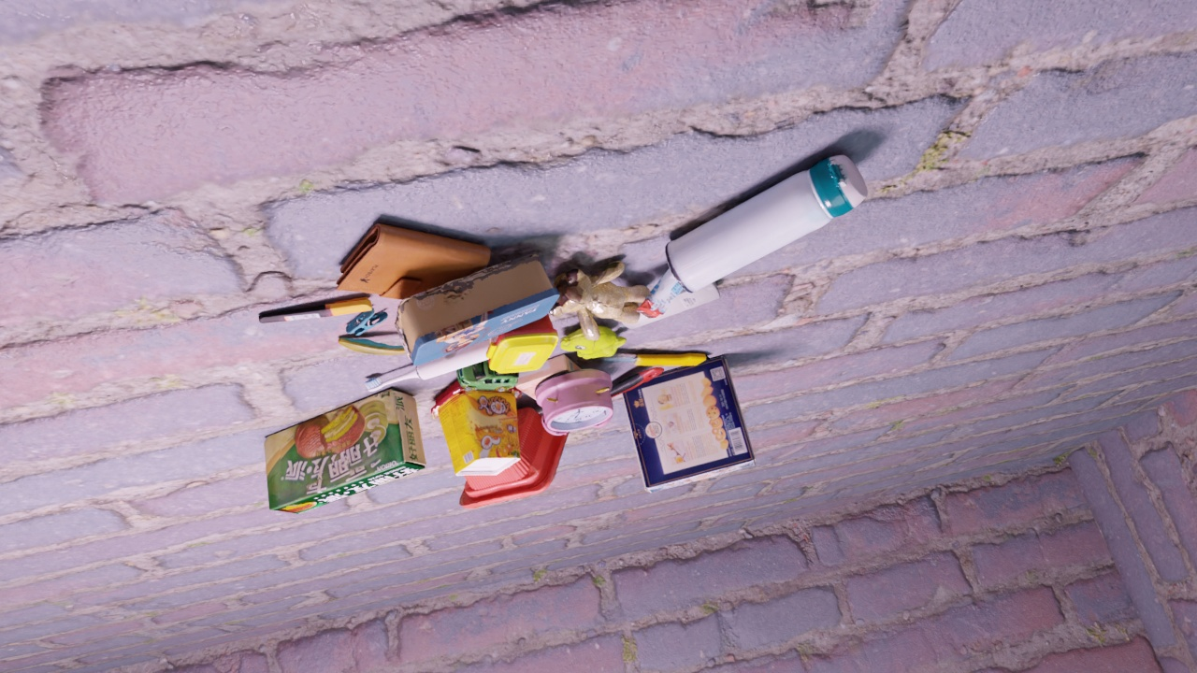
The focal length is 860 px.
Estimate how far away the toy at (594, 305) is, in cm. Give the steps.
Edges: (558, 290), (649, 290)
True size ≈ 11.1 cm
Size in the image = 649 - 558 = 91 px
Depth = focal length × true size / size in the image = 860 × 11.1 / 91 = 104.9 cm
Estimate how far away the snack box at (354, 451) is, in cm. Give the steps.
Edges: (266, 478), (419, 424)
True size ≈ 23.6 cm
Size in the image = √((419 - 266)² + (478 - 424)²) = 162 px
Depth = focal length × true size / size in the image = 860 × 23.6 / 162 = 125.3 cm
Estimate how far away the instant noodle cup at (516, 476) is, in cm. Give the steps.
Edges: (539, 413), (465, 508)
True size ≈ 19.4 cm
Size in the image = √((539 - 465)² + (508 - 413)²) = 120 px
Depth = focal length × true size / size in the image = 860 × 19.4 / 120 = 139.0 cm
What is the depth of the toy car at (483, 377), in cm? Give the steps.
Edges: (457, 376), (518, 376)
True size ≈ 8.6 cm
Size in the image = 518 - 457 = 61 px
Depth = focal length × true size / size in the image = 860 × 8.6 / 61 = 121.2 cm
